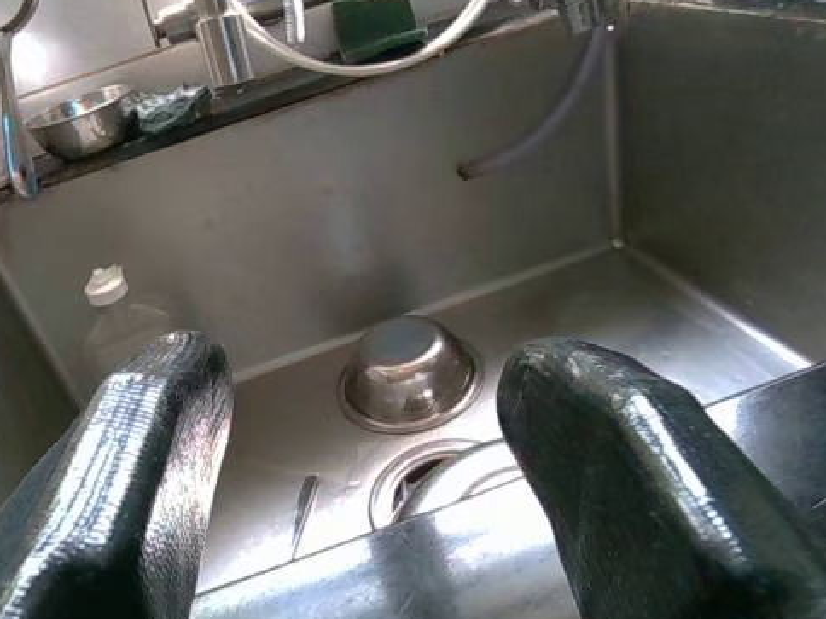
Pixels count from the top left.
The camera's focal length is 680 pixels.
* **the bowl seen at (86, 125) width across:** 72 millimetres
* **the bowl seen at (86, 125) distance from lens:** 500 millimetres
